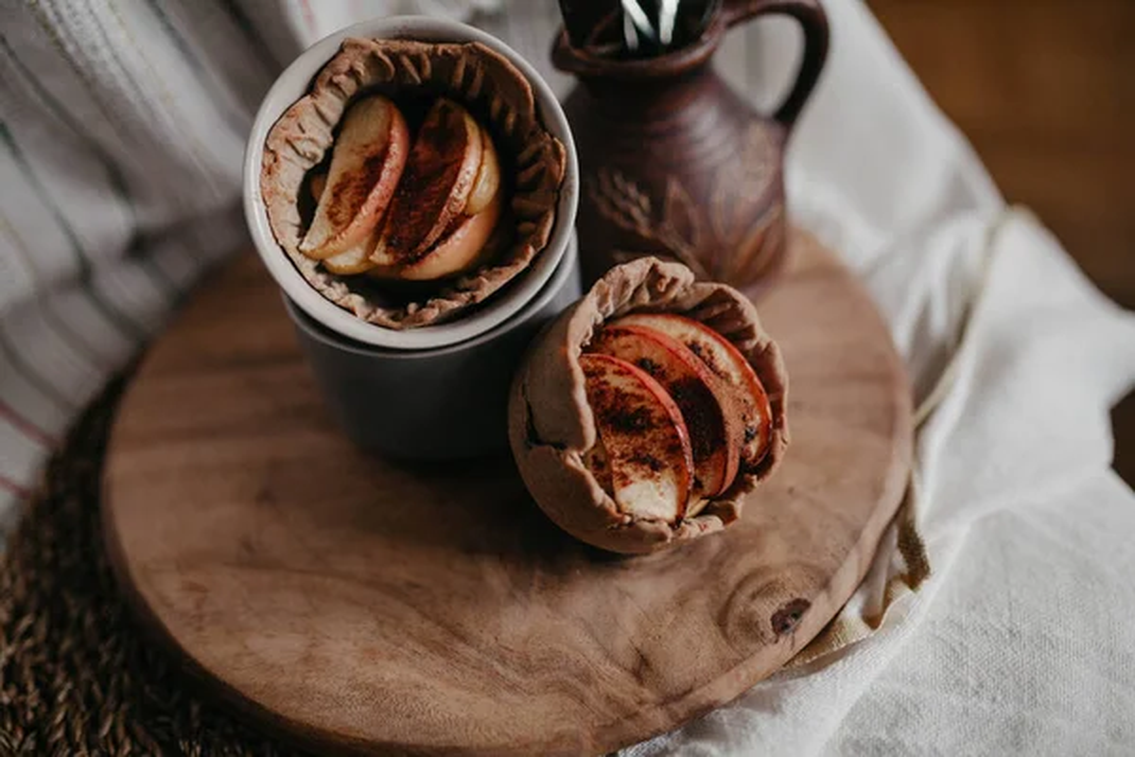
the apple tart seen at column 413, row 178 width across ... 80 mm
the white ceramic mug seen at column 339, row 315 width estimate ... 93 mm
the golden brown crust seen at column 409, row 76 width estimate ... 85 mm
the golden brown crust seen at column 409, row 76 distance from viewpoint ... 461 mm
